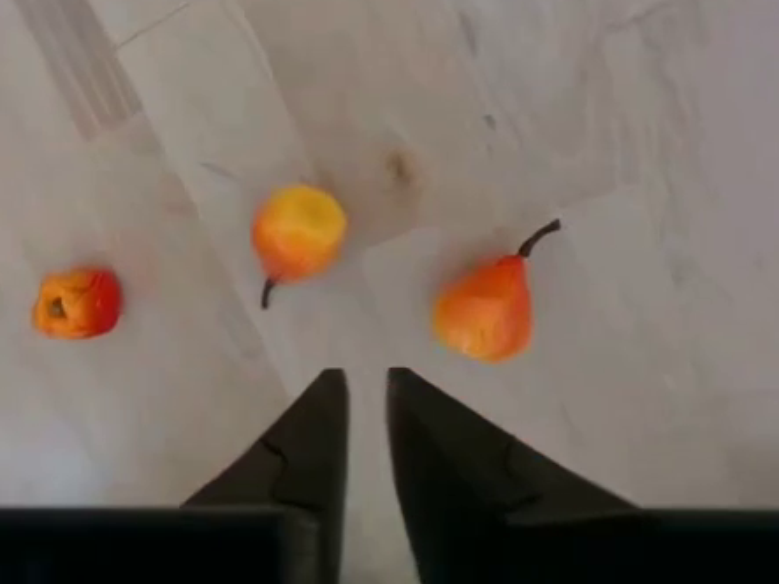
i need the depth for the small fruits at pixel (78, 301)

Approximately 8.1 inches.

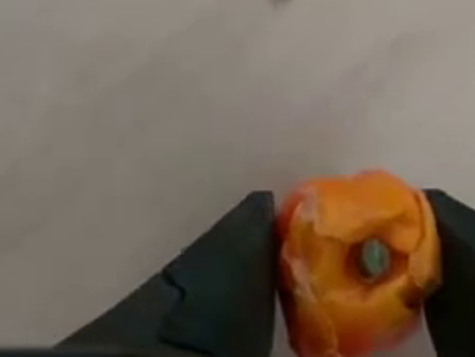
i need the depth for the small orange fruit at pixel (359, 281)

Approximately 3.5 inches.

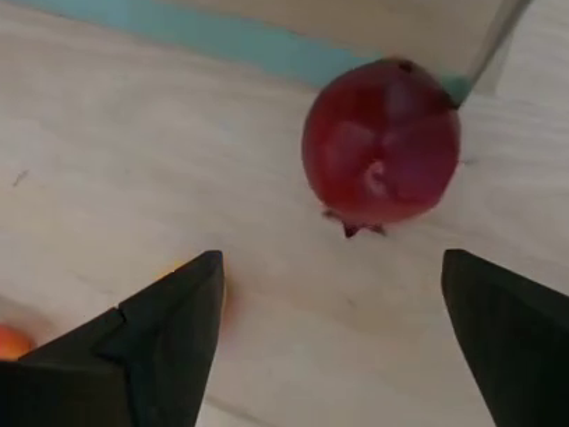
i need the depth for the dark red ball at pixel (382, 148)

Approximately 4.6 inches.

